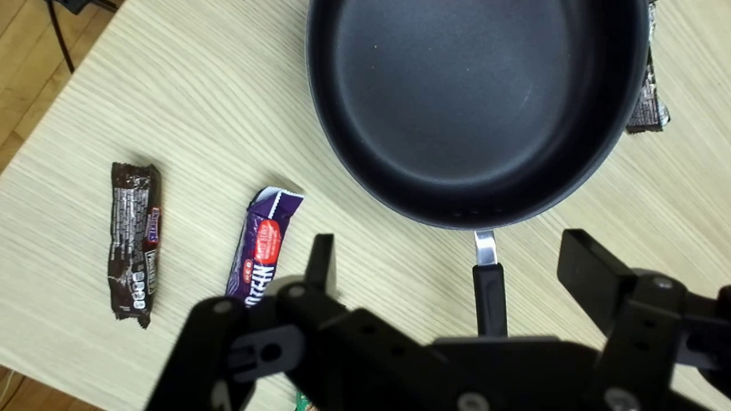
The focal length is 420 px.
**Question:** Give the range difference of the surface at 685,67 relative to the surface at 93,189.
**Answer:** Roughly 8.2 centimeters farther from the camera.

**Question:** Give the depth of the surface at 57,299 relative to the camera.
**Answer:** 35.3 centimeters.

**Question:** From where this photo was taken, how far away is the surface at 64,214?
**Answer:** Estimated at 33.9 centimeters.

**Question:** Find the distance between the surface at 181,201 and the camera.
**Answer:** About 35.4 centimeters.

